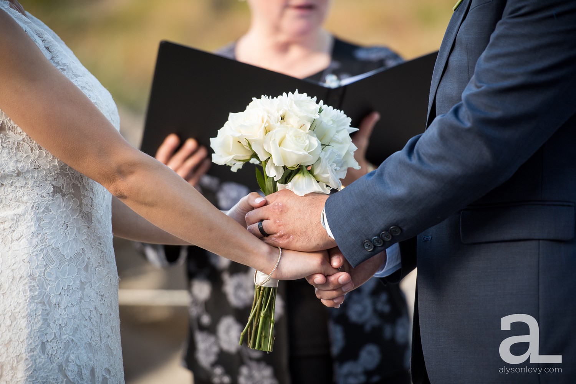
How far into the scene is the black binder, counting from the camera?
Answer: About 1.145 meters.
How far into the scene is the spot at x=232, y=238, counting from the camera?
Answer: About 0.952 meters.
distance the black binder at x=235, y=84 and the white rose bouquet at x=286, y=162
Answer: About 0.268 meters.
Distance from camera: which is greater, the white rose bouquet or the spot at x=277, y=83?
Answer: The spot at x=277, y=83.
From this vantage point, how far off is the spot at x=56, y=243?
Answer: About 0.879 meters.
